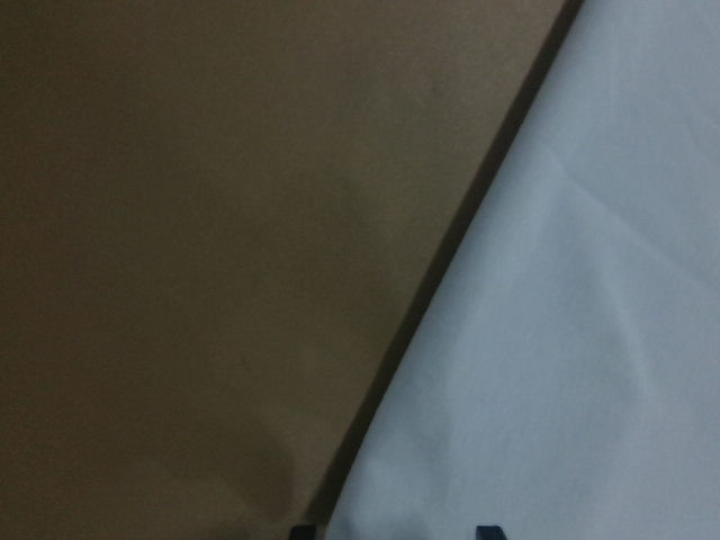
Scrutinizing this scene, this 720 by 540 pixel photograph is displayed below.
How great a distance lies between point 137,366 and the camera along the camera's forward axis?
134mm

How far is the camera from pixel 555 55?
167mm

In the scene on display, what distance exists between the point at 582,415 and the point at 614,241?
66mm

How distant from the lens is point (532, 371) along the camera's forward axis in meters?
0.18

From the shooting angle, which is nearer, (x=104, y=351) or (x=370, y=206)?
(x=104, y=351)

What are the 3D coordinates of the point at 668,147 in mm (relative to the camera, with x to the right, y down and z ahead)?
(114, -46, 193)

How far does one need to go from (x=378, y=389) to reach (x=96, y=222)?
9.3 cm

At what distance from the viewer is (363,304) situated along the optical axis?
156mm

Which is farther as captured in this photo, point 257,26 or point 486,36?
point 486,36

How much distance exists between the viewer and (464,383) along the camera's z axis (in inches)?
6.77

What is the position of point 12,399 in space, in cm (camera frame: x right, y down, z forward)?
(-8.3, 3.0, 12.5)

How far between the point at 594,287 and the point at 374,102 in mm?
106

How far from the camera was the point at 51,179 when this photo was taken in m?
0.12

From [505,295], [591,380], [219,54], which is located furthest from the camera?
[591,380]

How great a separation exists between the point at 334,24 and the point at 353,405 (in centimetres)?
10.9

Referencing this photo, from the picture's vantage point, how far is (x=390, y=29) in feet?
0.47

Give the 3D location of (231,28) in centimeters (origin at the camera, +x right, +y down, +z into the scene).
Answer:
(-3.2, -6.0, 12.9)

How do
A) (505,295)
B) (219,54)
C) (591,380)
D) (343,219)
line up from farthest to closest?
(591,380)
(505,295)
(343,219)
(219,54)

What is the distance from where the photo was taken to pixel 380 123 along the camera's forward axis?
0.15 meters

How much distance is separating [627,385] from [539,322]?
0.05 m

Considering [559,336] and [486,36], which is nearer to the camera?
[486,36]

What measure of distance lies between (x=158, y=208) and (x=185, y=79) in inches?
1.26

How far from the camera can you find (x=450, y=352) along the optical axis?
0.551 feet
